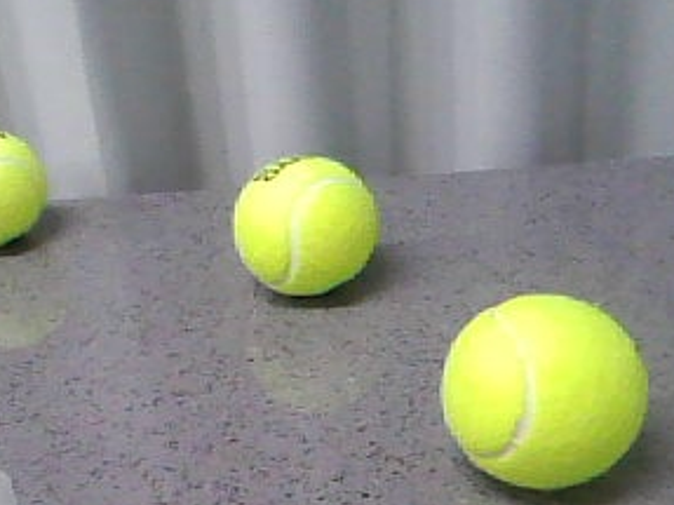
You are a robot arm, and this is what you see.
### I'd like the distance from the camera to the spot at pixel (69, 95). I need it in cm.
about 68.6 cm

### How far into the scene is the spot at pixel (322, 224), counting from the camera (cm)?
about 51.6 cm

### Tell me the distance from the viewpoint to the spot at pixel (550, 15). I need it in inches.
about 26.2 in

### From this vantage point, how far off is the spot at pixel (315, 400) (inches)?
about 18.4 in

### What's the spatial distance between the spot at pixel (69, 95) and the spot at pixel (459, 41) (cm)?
about 22.8 cm

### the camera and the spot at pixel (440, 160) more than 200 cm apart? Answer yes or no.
no

